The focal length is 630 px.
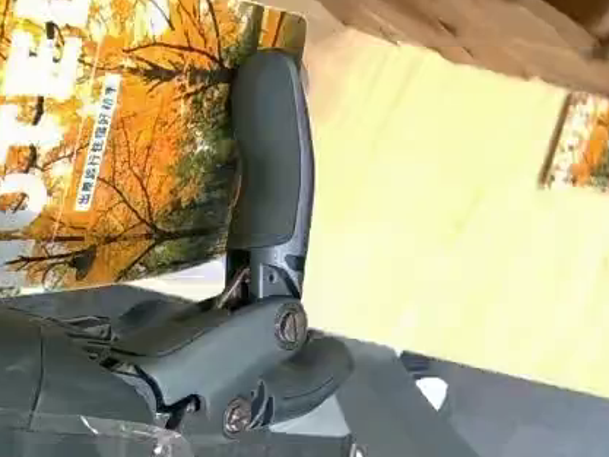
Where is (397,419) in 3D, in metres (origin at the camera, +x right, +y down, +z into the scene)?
(0.182, 0.381, 1.309)

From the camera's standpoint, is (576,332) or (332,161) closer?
(332,161)

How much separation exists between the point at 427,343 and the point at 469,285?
0.041 meters

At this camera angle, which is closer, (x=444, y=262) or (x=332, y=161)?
(x=332, y=161)

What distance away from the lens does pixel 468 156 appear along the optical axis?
1.053ft

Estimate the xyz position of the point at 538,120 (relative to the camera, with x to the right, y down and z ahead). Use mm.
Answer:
(120, -57, 338)

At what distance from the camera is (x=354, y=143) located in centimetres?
27.6

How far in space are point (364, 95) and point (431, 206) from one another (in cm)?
8.0

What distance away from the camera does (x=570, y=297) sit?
1.435ft

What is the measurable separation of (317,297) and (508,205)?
0.125 m

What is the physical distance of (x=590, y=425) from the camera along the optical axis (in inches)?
97.63

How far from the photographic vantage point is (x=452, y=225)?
337mm

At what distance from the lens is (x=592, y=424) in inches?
98.02

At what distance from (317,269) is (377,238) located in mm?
35

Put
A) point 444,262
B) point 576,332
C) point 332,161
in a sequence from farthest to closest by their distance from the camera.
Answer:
point 576,332
point 444,262
point 332,161

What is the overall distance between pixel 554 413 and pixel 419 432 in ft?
3.837

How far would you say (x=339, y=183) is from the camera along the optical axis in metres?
0.282

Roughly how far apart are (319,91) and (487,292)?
0.609ft

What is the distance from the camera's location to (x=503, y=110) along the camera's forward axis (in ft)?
1.051

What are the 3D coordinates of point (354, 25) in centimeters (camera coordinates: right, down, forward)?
(1.9, -7.9, 24.4)

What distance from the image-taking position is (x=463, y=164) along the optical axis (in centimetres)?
32.1

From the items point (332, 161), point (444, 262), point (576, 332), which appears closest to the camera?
point (332, 161)
